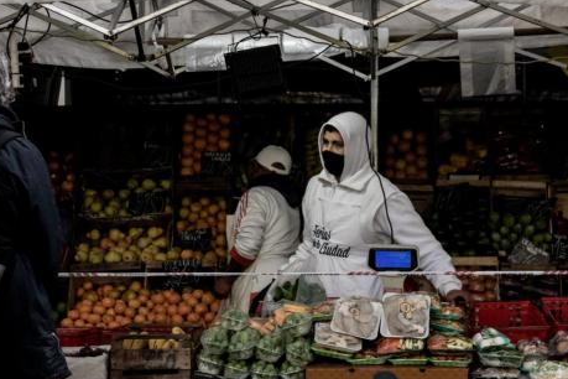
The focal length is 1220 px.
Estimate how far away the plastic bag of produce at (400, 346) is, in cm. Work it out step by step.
Opposite edges: (377, 346), (425, 346)
Actual size: about 24.4 cm
Size in pixels = 425 - 377 = 48 px
Distance = focal length * actual size / size in pixels = 1220 * 24.4 / 48 = 620.2 cm
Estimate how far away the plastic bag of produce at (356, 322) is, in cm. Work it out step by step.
Opposite edges: (330, 320), (381, 320)
Actual size: about 26.1 cm
Size in pixels = 381 - 330 = 51 px
Distance = focal length * actual size / size in pixels = 1220 * 26.1 / 51 = 624.4 cm
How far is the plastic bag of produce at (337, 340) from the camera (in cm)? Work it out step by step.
Opposite edges: (313, 335), (362, 342)
Actual size: about 25.0 cm
Size in pixels = sqrt((362 - 313)^2 + (342 - 335)^2) = 49 px
Distance = focal length * actual size / size in pixels = 1220 * 25.0 / 49 = 622.4 cm
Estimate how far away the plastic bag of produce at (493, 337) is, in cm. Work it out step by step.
Opposite edges: (471, 342), (509, 338)
Actual size: about 19.9 cm
Size in pixels = sqrt((509 - 471)^2 + (342 - 338)^2) = 38 px
Distance = focal length * actual size / size in pixels = 1220 * 19.9 / 38 = 638.9 cm
